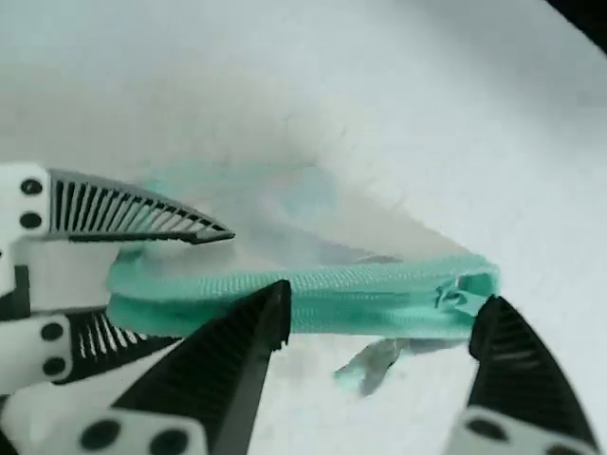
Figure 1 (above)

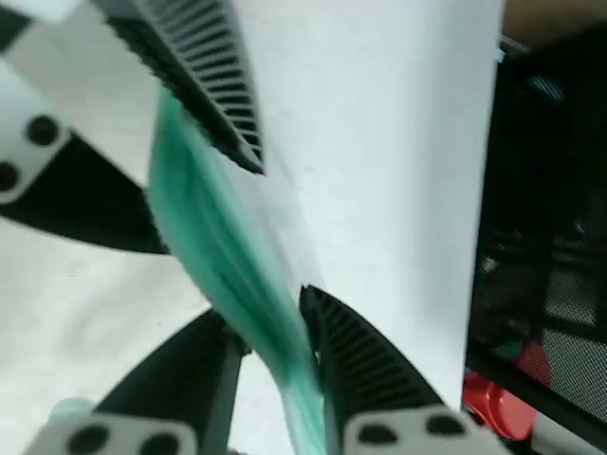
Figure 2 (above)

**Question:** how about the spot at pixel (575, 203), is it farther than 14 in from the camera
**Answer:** yes

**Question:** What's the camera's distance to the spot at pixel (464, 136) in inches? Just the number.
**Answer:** 16.7

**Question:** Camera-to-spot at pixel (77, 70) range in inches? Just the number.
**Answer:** 9.2

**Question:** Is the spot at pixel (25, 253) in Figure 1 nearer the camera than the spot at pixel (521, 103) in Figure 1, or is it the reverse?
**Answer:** spot at pixel (25, 253) in Figure 1

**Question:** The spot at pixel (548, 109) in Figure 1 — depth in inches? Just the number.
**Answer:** 14.4

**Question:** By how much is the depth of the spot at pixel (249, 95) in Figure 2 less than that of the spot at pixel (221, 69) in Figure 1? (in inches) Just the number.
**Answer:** 8.7

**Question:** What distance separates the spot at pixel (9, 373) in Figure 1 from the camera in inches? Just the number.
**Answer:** 4.9

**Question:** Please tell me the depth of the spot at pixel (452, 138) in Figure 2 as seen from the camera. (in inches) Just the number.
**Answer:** 16.4

